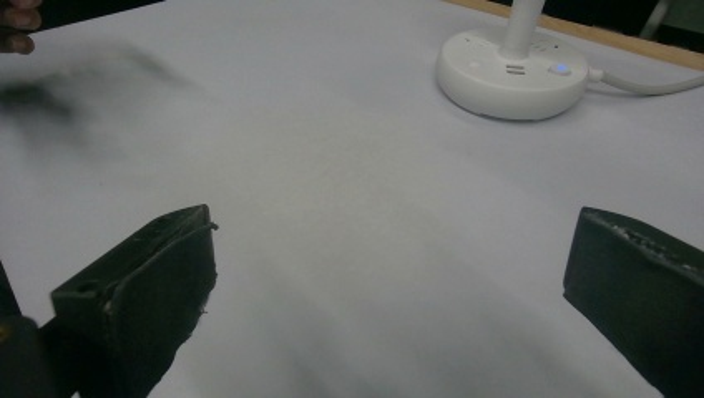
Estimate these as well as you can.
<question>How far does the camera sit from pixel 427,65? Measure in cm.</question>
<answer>roughly 34.5 cm</answer>
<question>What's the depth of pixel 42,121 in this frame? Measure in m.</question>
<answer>roughly 0.289 m</answer>
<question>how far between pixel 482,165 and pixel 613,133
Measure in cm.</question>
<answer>roughly 11.2 cm</answer>
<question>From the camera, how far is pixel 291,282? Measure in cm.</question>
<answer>roughly 18.6 cm</answer>
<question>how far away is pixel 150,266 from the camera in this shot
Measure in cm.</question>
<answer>roughly 6.3 cm</answer>
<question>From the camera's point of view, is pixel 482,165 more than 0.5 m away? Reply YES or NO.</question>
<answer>NO</answer>
